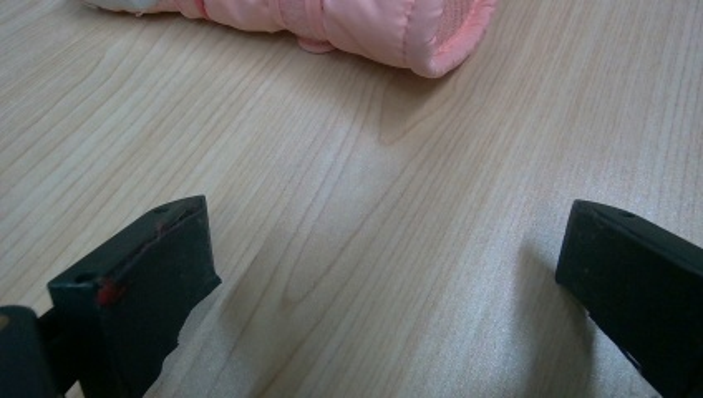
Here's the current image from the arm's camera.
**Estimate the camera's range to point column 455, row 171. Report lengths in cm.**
11.4 cm

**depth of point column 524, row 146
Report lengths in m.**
0.116 m

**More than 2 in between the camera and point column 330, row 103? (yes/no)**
yes

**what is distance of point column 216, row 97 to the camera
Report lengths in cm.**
13.8 cm

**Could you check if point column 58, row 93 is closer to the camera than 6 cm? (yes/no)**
no

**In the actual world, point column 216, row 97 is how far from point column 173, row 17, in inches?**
2.3 in

